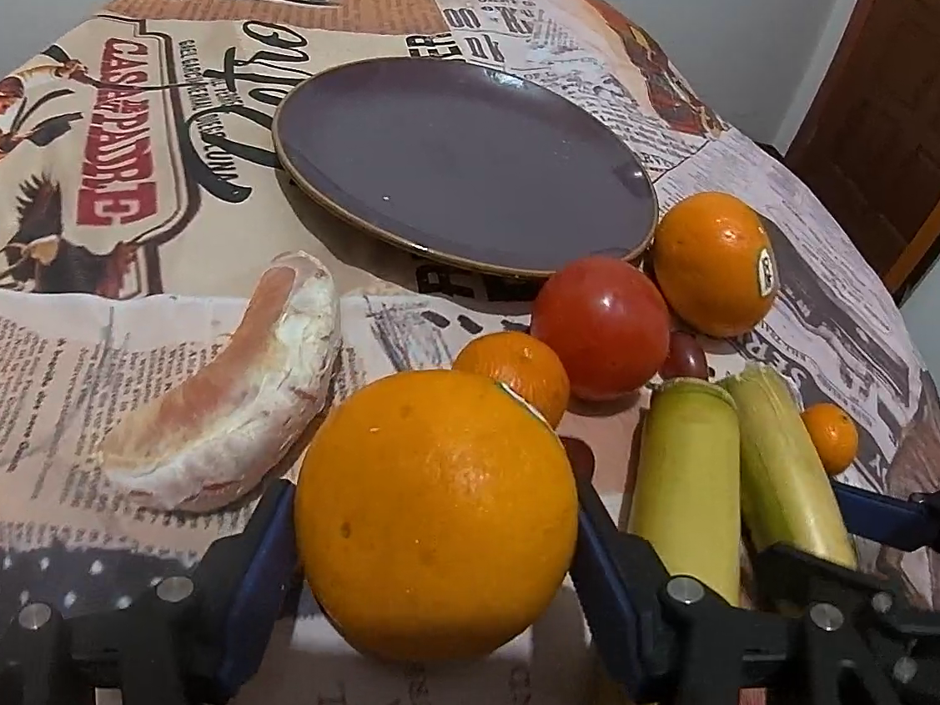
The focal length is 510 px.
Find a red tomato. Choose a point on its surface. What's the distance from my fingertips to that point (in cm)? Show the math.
Where the fingertips would meet: pixel (432, 491), depth: about 13.1 cm
Red tomato: pixel (600, 314), depth: about 15.2 cm
Forward = object depth - fingertip depth = 15.2 - 13.1 = 2.1 cm
Right of the fingertips: about 5.1 cm
Down from the fingertips: about -4.8 cm
Straight-line distance = sqrt(forward^2 + right^2 + down^2) = sqrt(2.1^2 + 5.1^2 + (-4.8)^2) = 7.3 cm
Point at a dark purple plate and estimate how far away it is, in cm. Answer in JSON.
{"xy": [475, 167], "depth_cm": 24.2}
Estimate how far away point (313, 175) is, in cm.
19.4
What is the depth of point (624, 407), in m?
0.176
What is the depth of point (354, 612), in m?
0.087
